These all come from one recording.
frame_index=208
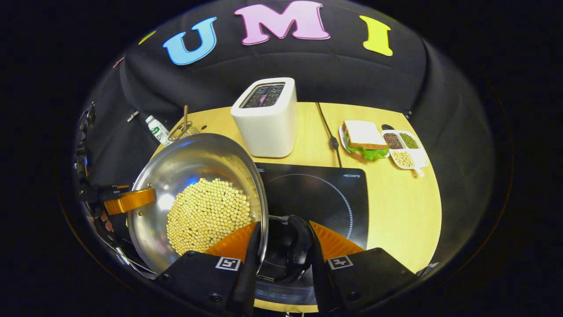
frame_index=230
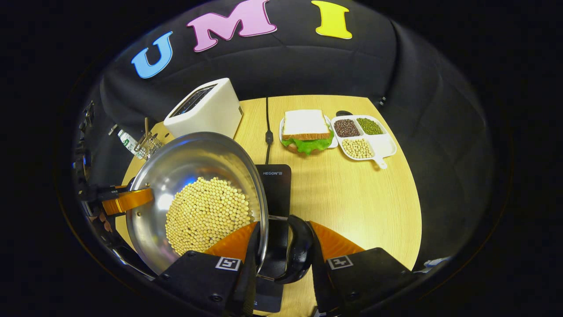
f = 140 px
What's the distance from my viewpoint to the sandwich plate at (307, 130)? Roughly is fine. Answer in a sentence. Relative to the camera, the sandwich plate at (307, 130) sits at a depth of 12 inches.
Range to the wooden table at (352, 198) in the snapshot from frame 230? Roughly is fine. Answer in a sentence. Seen from the camera, the wooden table at (352, 198) in the snapshot from frame 230 lies at a depth of 9 inches.
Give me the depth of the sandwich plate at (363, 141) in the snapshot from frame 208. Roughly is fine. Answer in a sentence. The z-distance from the camera to the sandwich plate at (363, 141) in the snapshot from frame 208 is 12 inches.
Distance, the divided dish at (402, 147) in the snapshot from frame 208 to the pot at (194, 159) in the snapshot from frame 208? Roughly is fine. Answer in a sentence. In the real scene, the divided dish at (402, 147) in the snapshot from frame 208 and the pot at (194, 159) in the snapshot from frame 208 are separated by 21 inches, point to point.
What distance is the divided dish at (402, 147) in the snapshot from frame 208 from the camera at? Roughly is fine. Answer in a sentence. Seen from the camera, the divided dish at (402, 147) in the snapshot from frame 208 lies at a depth of 12 inches.
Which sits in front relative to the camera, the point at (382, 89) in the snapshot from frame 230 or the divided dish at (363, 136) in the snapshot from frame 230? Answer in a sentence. Measured from the camera, the closer of the point at (382, 89) in the snapshot from frame 230 and the divided dish at (363, 136) in the snapshot from frame 230 is the divided dish at (363, 136) in the snapshot from frame 230.
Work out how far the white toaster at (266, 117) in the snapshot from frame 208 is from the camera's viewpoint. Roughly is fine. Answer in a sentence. Measured from the camera, the white toaster at (266, 117) in the snapshot from frame 208 is 11 inches away.
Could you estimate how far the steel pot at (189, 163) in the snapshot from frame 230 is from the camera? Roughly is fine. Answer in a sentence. The camera is separated from the steel pot at (189, 163) in the snapshot from frame 230 by 9 inches.
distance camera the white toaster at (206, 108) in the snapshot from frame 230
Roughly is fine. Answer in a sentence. The camera's distance to the white toaster at (206, 108) in the snapshot from frame 230 comes out to 10 inches.
